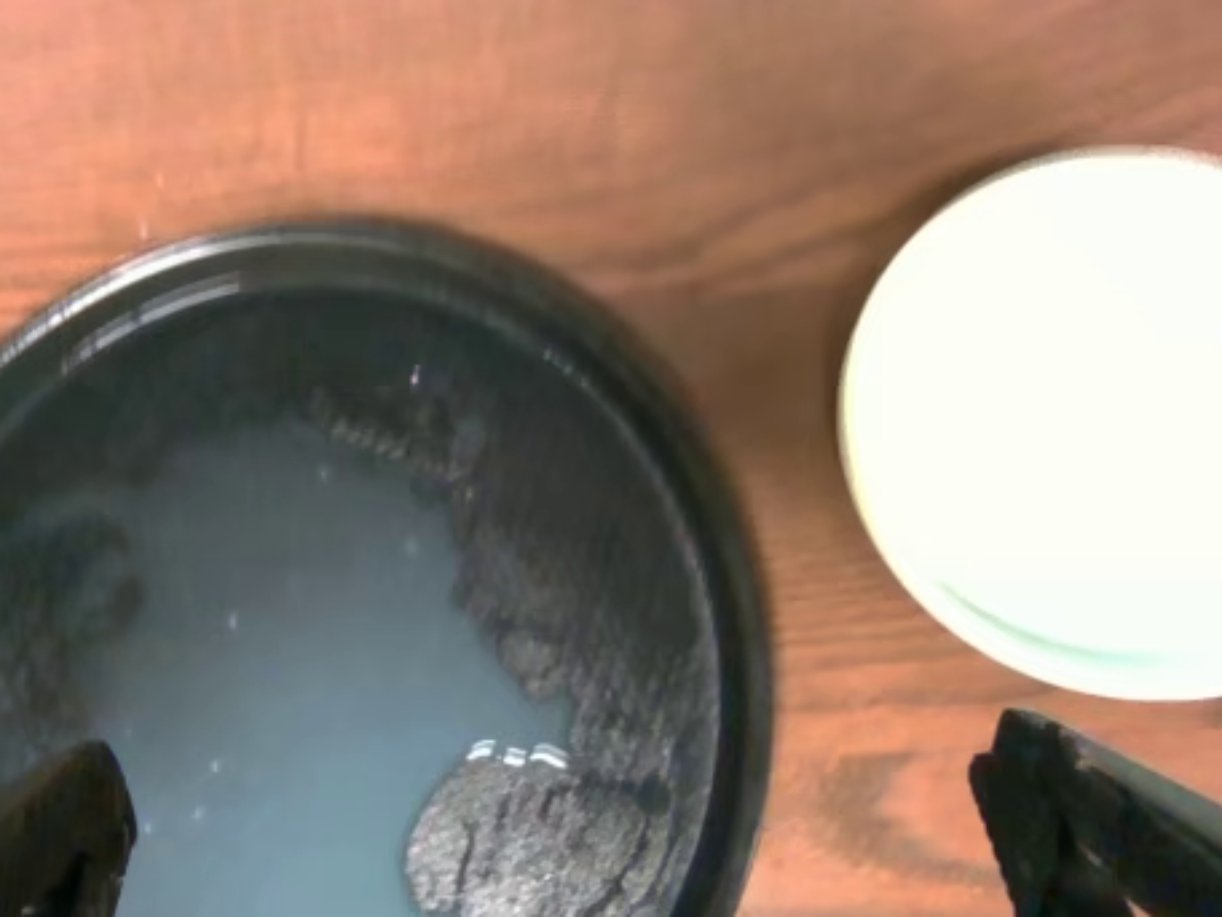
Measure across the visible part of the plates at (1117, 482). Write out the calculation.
True size ≈ 19.2 cm
Opposite edges: (1117, 148), (1117, 698)
Apparent size = 698 - 148 = 550 px
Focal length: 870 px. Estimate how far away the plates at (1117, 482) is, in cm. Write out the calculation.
Distance from the camera = focal length * true size / apparent size = 870 * 19.2 / 550 = 30.4 cm
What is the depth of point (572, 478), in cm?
33.3
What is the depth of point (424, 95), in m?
0.39
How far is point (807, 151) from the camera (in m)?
0.36
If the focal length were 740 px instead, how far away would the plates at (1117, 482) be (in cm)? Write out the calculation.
Distance from the camera = focal length * true size / apparent size = 740 * 19.2 / 550 = 25.8 cm
